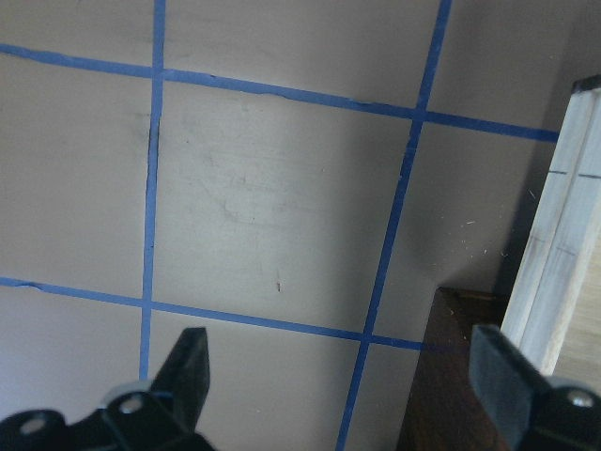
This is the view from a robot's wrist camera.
**How far into the scene is the spot at pixel x=407, y=349, counting from the camera?
A: 47.6 centimeters B: 187.6 centimeters C: 118.8 centimeters D: 75.2 centimeters**
A

**How far into the scene is the spot at pixel x=417, y=425, counting from the camera?
A: 45.2 centimeters B: 71.5 centimeters C: 28.6 centimeters D: 18.1 centimeters**
A

**How far into the scene is the spot at pixel x=23, y=179, counting from the camera?
A: 131.0 centimeters B: 24.7 centimeters C: 75.1 centimeters D: 43.1 centimeters**
D

**How far into the scene is the spot at pixel x=121, y=155, counting from the camera?
A: 25.6 centimeters B: 42.0 centimeters C: 15.6 centimeters**
B

**How far into the scene is the spot at pixel x=27, y=403, counting from the camera?
A: 22.7 centimeters B: 78.5 centimeters C: 51.9 centimeters D: 34.3 centimeters**
C

